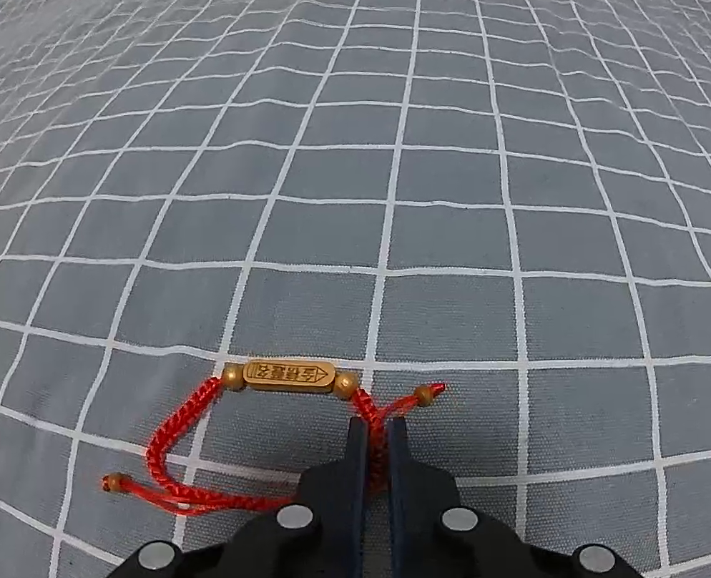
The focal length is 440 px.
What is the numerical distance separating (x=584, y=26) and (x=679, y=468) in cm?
35.7

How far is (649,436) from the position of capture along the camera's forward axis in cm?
11.4

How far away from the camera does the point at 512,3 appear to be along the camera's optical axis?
1.026ft

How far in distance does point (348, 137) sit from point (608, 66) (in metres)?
0.219

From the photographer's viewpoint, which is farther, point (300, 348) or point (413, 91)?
point (413, 91)

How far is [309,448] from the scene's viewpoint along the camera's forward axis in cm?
12.1

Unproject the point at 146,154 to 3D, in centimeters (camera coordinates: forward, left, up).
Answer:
(20.6, 11.0, 7.2)

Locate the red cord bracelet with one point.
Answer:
(256, 430)

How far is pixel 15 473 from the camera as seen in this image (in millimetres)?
116

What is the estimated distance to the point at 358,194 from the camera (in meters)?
0.180

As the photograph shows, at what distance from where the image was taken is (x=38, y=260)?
17.1 centimetres

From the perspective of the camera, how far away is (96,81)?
10.71 inches

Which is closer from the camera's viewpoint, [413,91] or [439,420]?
[439,420]

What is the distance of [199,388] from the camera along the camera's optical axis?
132 mm

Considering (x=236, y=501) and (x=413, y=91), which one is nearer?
(x=236, y=501)

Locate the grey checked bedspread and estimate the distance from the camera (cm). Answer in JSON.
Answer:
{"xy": [442, 180], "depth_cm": 18.3}

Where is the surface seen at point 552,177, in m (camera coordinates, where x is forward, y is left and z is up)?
(0.185, -0.090, 0.053)

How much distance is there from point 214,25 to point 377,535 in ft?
1.195

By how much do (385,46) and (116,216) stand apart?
7.72 inches
